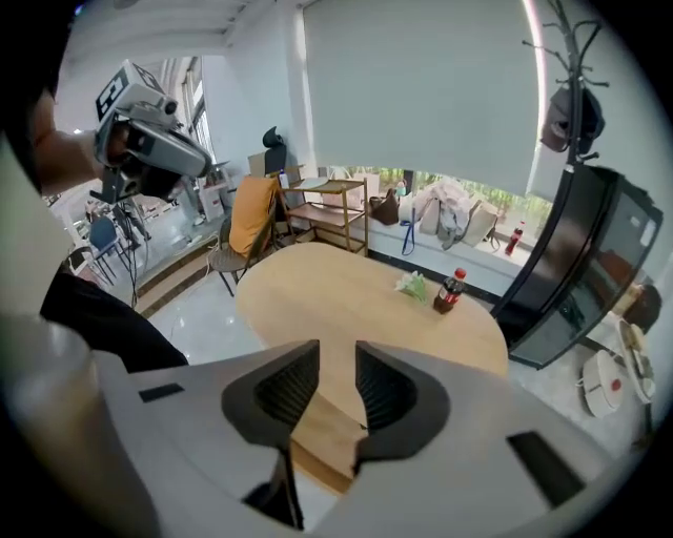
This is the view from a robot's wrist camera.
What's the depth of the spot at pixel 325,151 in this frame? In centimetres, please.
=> approx. 131 centimetres
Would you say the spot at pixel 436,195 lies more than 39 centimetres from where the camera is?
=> yes
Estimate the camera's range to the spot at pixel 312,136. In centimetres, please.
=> approx. 128 centimetres
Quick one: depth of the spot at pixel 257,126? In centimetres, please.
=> approx. 131 centimetres
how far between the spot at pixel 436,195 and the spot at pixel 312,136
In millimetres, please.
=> approx. 1260 millimetres
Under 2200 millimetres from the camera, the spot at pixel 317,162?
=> yes
